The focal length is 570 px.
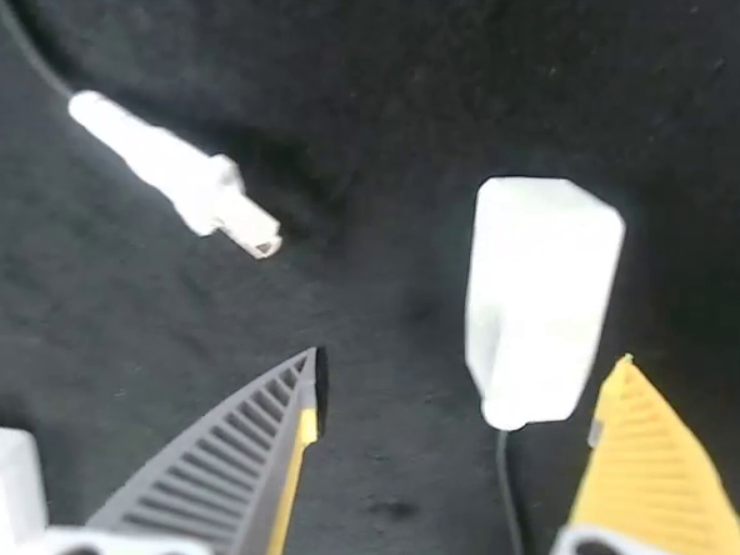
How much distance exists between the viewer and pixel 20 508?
0.533 ft

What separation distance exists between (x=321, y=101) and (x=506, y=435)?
0.103m

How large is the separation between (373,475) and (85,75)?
130 mm

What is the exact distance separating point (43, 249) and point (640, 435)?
0.477 ft

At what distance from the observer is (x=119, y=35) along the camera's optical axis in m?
0.130

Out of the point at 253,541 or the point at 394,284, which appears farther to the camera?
the point at 394,284

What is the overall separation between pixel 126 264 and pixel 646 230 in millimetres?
132

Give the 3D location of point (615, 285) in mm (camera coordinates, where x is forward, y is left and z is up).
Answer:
(146, -62, -2)

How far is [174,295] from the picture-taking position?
151 millimetres

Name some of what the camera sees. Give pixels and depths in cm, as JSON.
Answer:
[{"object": "white socket block", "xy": [540, 293], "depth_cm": 11.5}, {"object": "white two-prong plug", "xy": [171, 179], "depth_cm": 12.5}]

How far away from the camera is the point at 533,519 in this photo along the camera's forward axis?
0.170 meters

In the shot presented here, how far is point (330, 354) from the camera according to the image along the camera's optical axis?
0.508 ft

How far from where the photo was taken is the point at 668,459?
9.5 cm

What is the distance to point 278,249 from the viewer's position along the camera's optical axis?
0.146 m

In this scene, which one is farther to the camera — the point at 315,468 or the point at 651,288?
the point at 315,468

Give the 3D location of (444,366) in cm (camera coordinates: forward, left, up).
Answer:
(15.5, -2.0, -2.4)

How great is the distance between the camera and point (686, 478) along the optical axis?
9.0 cm

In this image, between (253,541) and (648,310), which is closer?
(253,541)
